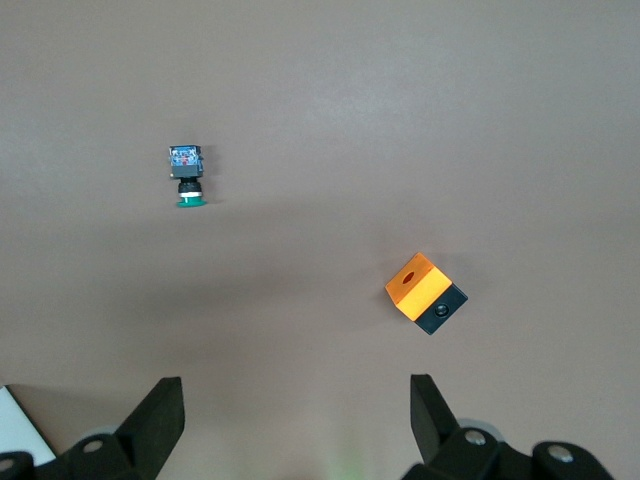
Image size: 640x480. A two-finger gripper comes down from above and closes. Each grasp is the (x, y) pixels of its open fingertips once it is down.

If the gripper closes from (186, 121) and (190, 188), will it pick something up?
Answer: No

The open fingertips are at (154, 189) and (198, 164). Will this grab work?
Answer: No

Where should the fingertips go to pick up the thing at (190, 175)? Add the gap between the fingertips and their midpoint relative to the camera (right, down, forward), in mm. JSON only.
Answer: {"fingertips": [[167, 176], [211, 174]], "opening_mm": 59, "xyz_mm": [-176, -88, 513]}

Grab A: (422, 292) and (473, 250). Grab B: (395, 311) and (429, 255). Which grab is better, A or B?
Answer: B

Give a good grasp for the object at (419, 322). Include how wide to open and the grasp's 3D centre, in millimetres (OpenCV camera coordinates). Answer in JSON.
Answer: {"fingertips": [[409, 321], [446, 267]], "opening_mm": 89, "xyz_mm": [141, 72, 520]}

